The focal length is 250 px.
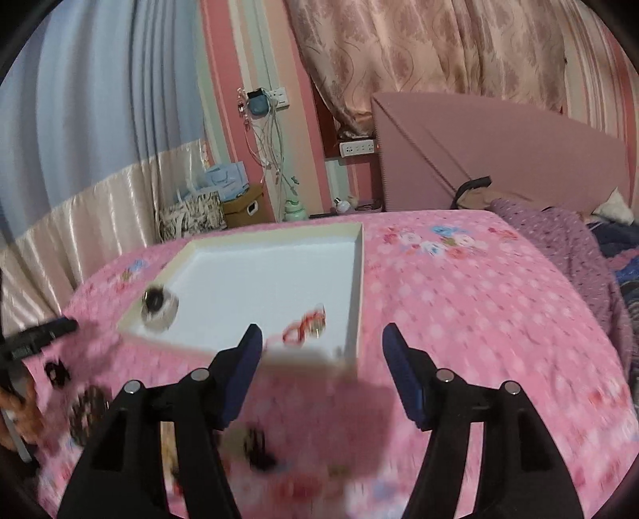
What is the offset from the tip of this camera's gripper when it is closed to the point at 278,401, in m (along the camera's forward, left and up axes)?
(0.060, 0.037, -0.085)

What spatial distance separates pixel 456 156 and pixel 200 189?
1.125 metres

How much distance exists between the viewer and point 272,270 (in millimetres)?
360

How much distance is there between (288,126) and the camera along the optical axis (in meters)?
0.941

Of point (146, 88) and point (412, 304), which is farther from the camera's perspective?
point (146, 88)

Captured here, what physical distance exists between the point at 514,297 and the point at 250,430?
1.010 ft

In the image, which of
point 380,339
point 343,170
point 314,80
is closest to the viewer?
point 380,339

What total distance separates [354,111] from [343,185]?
33.8 cm

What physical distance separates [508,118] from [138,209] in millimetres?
1471

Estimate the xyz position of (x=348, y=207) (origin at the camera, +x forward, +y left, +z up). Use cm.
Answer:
(104.3, -12.3, 23.7)

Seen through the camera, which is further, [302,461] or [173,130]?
[173,130]

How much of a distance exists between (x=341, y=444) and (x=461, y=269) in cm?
24.7

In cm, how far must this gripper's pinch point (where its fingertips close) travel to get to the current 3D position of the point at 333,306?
15.1

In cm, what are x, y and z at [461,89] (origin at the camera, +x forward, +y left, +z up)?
(73.3, -61.0, 74.5)

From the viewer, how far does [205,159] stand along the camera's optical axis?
3.440 feet

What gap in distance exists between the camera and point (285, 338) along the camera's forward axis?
0.250 meters

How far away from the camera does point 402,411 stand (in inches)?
6.31

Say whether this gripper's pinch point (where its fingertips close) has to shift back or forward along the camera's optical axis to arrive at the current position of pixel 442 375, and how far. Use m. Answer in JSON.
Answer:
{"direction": "back", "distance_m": 0.058}

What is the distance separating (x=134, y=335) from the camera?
23.9 centimetres

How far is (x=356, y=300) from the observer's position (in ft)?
0.907

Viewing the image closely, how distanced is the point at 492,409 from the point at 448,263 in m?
0.266

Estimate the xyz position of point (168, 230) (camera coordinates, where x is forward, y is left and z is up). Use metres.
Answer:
(0.762, 0.547, 0.116)

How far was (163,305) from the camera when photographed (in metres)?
0.290

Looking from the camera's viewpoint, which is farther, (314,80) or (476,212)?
(314,80)

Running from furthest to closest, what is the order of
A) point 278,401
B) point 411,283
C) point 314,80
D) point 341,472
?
point 314,80 > point 411,283 > point 278,401 > point 341,472

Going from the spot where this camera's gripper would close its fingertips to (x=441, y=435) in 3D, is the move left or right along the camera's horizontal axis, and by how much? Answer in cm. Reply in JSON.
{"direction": "right", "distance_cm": 3.1}

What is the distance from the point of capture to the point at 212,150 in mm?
1028
